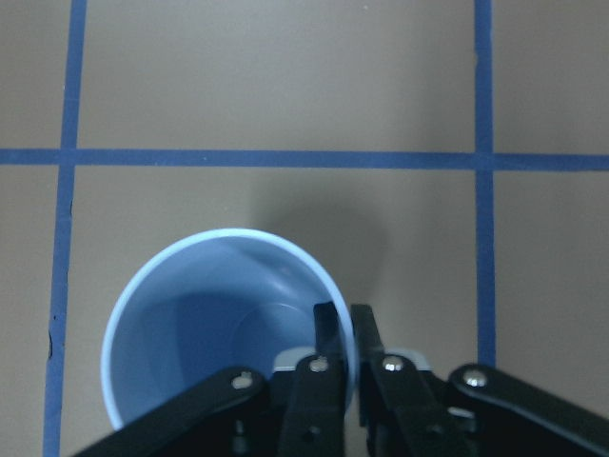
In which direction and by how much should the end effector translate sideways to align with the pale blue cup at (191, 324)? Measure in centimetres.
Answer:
Left: 6.3 centimetres
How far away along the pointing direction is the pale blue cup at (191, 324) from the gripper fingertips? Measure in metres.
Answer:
0.026 metres
